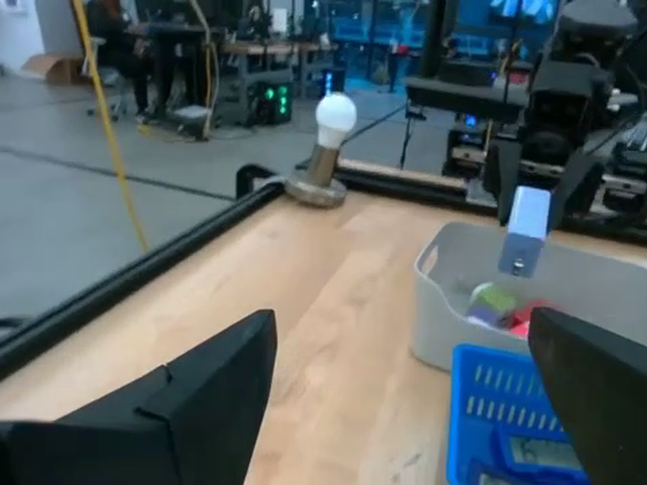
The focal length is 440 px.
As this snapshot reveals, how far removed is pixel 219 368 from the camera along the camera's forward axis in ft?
0.248

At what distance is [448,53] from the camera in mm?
1054

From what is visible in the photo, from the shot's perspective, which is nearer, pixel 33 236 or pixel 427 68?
pixel 427 68

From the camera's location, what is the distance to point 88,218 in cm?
249.8

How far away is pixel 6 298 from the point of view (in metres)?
1.799

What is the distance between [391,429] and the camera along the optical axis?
0.295 metres

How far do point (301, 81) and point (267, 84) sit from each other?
2.307 ft

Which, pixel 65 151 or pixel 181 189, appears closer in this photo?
pixel 181 189

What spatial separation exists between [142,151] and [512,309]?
381.4cm

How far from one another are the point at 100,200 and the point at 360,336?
275.3 cm

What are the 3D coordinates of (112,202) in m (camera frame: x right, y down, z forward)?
(-1.252, -0.237, 2.717)

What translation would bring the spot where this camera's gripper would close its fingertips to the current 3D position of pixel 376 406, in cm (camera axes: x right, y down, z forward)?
(1.9, 9.9, 20.5)

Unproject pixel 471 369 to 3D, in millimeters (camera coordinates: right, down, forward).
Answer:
(100, 86, 288)

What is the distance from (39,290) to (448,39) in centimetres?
179.8

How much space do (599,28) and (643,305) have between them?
24.4cm

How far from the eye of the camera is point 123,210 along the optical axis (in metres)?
2.622

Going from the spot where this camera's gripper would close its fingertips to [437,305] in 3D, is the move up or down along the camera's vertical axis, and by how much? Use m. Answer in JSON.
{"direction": "down", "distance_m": 0.027}

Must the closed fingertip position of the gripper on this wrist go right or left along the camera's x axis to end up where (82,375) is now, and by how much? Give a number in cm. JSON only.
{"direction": "left", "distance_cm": 19.4}

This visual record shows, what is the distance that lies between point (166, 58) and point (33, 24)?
2.312 meters

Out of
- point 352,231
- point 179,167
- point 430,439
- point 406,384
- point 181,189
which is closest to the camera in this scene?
point 430,439

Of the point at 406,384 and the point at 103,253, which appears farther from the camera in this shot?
the point at 103,253

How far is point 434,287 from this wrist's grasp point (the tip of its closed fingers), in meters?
0.221

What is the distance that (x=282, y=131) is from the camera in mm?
4742

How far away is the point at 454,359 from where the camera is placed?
27.8 cm

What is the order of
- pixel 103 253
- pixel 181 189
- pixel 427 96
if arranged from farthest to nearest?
pixel 181 189 > pixel 103 253 > pixel 427 96

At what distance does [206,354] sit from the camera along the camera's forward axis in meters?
0.081

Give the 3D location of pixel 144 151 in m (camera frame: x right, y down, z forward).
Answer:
(-1.461, -0.749, 3.734)
